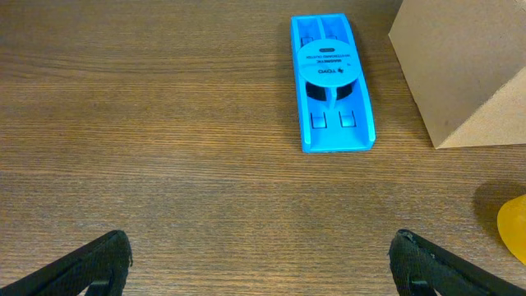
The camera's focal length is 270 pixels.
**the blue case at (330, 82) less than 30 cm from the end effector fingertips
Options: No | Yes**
Yes

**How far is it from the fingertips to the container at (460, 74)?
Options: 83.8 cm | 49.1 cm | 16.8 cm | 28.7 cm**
16.8 cm

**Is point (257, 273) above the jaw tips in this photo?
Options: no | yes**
no

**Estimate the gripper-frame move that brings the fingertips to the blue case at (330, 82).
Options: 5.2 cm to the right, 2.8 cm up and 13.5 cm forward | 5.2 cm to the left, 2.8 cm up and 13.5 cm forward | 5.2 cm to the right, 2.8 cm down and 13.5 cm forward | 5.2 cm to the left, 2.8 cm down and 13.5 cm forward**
5.2 cm to the right, 2.8 cm up and 13.5 cm forward

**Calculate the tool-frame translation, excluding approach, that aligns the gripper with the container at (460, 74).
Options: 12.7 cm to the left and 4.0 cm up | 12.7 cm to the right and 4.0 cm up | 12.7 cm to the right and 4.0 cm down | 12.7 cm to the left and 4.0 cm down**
12.7 cm to the right and 4.0 cm up

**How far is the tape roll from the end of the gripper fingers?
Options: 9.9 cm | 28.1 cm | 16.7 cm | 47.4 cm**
16.7 cm

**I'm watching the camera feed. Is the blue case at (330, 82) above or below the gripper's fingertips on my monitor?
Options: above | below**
above

